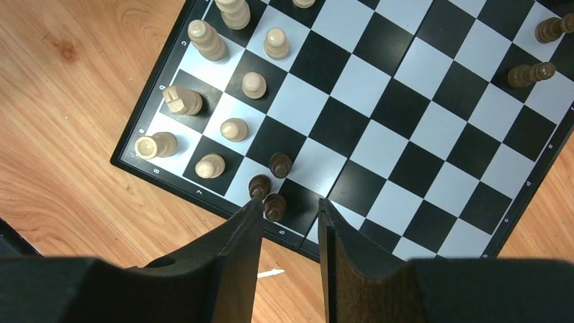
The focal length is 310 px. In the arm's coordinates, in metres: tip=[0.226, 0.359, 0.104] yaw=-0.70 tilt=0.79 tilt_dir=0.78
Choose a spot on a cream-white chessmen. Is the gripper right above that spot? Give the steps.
Cream-white chessmen: pixel (276, 47)
Going straight down, the gripper lands at: (285, 185)
Gap right in the image: about -0.007 m
Gap up in the image: about 0.086 m
Image right, in the arm's axes = (cos(yaw), sin(yaw)) = (cos(-0.70), sin(-0.70)) = (0.765, -0.644)
Image up, in the arm's axes = (-sin(yaw), cos(yaw)) = (0.644, 0.765)
Move = gap right * image right + gap up * image up = -0.007 * (0.765, -0.644) + 0.086 * (0.644, 0.765) = (0.050, 0.070) m
New position = tip + move = (0.226, 0.359) + (0.050, 0.070) = (0.276, 0.429) m
Distance to move = sqrt(0.050^2 + 0.070^2) = 0.086 m
Lined up (within 0.02 m)? 0.086 >= 0.02, so no
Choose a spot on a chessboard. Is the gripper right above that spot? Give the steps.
Chessboard: pixel (425, 143)
Going straight down, the gripper lands at: (285, 185)
Gap right in the image: about 0.098 m
Gap up in the image: about 0.029 m
Image right, in the arm's axes = (cos(yaw), sin(yaw)) = (cos(-0.70), sin(-0.70)) = (0.765, -0.644)
Image up, in the arm's axes = (-sin(yaw), cos(yaw)) = (0.644, 0.765)
Move = gap right * image right + gap up * image up = 0.098 * (0.765, -0.644) + 0.029 * (0.644, 0.765) = (0.094, -0.041) m
New position = tip + move = (0.226, 0.359) + (0.094, -0.041) = (0.320, 0.318) m
Distance to move = sqrt(0.094^2 + (-0.041)^2) = 0.103 m
Lined up (within 0.02 m)? 0.103 >= 0.02, so no
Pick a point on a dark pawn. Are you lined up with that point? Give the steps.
Dark pawn: pixel (524, 73)
Going straight down, the gripper lands at: (285, 185)
Gap right in the image: about 0.159 m
Gap up in the image: about 0.077 m
Image right, in the arm's axes = (cos(yaw), sin(yaw)) = (cos(-0.70), sin(-0.70)) = (0.765, -0.644)
Image up, in the arm's axes = (-sin(yaw), cos(yaw)) = (0.644, 0.765)
Move = gap right * image right + gap up * image up = 0.159 * (0.765, -0.644) + 0.077 * (0.644, 0.765) = (0.171, -0.043) m
New position = tip + move = (0.226, 0.359) + (0.171, -0.043) = (0.397, 0.316) m
Distance to move = sqrt(0.171^2 + (-0.043)^2) = 0.176 m
Lined up (within 0.02 m)? 0.176 >= 0.02, so no
